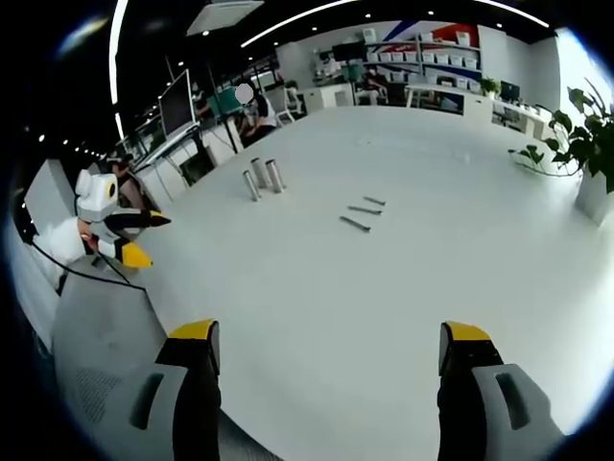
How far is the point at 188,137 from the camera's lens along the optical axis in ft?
2.089

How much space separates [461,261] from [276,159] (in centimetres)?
49.8

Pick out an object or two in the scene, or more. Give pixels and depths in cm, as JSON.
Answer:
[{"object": "metal pins", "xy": [260, 179], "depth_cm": 40.3}]

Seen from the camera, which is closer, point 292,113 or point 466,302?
point 466,302

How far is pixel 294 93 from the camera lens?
119.56 inches

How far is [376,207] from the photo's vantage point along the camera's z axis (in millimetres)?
293

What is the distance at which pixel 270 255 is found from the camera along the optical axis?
0.875 feet

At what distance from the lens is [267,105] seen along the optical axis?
210.1 centimetres

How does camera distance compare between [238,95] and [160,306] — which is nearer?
[160,306]

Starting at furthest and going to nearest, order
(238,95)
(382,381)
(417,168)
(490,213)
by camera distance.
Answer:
(238,95) → (417,168) → (490,213) → (382,381)

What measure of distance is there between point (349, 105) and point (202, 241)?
13.250ft

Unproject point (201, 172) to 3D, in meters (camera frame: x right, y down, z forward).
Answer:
(-1.520, -0.809, 2.235)

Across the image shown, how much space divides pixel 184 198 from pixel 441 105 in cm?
492.9

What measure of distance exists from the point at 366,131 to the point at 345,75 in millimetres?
3803

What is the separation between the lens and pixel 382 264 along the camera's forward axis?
22.1 centimetres

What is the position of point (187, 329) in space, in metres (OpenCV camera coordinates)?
(-0.057, 0.041, 0.068)

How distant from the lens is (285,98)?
235.7 centimetres

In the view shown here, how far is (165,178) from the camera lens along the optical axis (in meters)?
1.542
